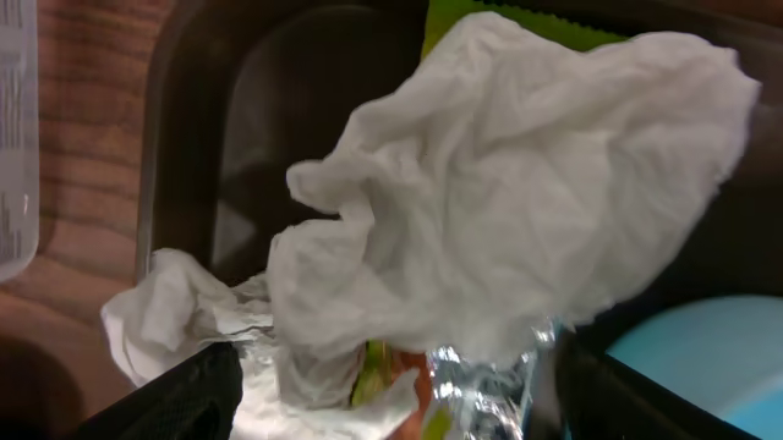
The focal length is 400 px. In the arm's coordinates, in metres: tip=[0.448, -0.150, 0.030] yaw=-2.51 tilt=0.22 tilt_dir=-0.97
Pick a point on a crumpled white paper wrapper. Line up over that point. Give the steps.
Crumpled white paper wrapper: pixel (491, 209)
Where the gripper would land: (390, 360)
Error right in the image ≈ 0.021 m
Error up in the image ≈ 0.038 m
Image right, in the arm's axes = (cos(yaw), sin(yaw)) = (cos(-2.51), sin(-2.51)) = (-0.807, -0.590)
Image up, in the arm's axes = (-sin(yaw), cos(yaw)) = (0.590, -0.807)
Move = error right * image right + error up * image up = 0.021 * (-0.807, -0.590) + 0.038 * (0.590, -0.807) = (0.005, -0.043) m
Goal = tip + move = (0.448, -0.150) + (0.005, -0.043) = (0.453, -0.193) m
Length of the move = sqrt(0.005^2 + (-0.043)^2) = 0.043 m
Lined up before the move (within 0.02 m)? 0.043 >= 0.02, so no
